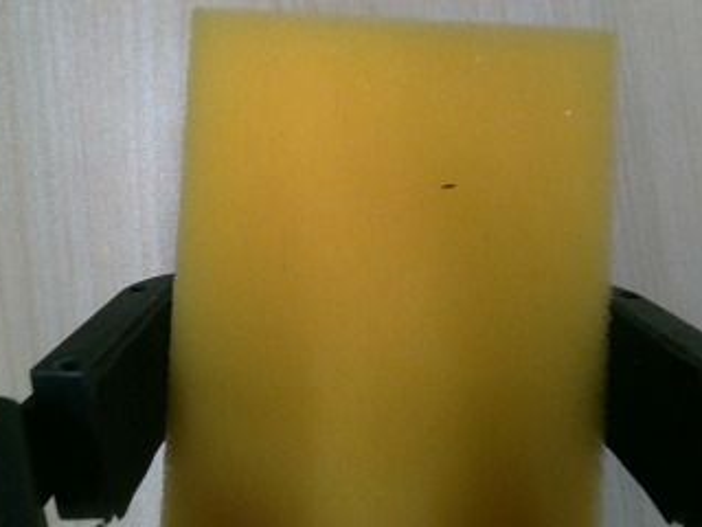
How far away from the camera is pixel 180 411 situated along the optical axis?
64 mm

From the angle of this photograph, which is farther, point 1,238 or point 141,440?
point 1,238

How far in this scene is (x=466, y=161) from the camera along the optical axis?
0.076m

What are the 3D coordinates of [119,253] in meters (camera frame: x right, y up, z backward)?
(-0.053, 0.002, -0.107)

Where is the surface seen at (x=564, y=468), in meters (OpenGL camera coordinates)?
(0.029, -0.028, -0.066)

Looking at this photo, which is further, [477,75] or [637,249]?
[637,249]

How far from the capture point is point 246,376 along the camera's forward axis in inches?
2.44

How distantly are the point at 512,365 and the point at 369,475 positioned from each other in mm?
24

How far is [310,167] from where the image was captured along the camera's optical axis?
0.067m

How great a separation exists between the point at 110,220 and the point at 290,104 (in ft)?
0.190

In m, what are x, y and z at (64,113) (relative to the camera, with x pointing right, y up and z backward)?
(-0.067, 0.035, -0.107)

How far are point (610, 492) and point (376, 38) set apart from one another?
0.099 m

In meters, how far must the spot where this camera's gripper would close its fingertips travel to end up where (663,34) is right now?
0.094

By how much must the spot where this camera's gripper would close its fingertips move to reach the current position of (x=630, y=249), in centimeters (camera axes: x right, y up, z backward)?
(6.3, 1.0, -0.2)

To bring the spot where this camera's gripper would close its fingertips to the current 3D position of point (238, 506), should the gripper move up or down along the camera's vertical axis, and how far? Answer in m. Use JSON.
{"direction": "down", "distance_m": 0.026}

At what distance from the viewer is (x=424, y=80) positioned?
0.077 m

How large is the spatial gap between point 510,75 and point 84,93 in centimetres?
9.3

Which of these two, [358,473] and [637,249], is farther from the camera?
[637,249]

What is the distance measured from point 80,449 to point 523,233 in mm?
64

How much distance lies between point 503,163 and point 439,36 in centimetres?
2.3

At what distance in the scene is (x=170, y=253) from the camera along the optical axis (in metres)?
0.108

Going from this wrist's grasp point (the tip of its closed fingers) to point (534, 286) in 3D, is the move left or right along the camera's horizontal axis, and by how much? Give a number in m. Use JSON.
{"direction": "right", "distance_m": 0.022}

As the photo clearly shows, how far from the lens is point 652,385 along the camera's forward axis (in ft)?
0.234

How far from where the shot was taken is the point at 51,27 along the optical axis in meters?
0.107

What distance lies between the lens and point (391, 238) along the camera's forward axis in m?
0.063
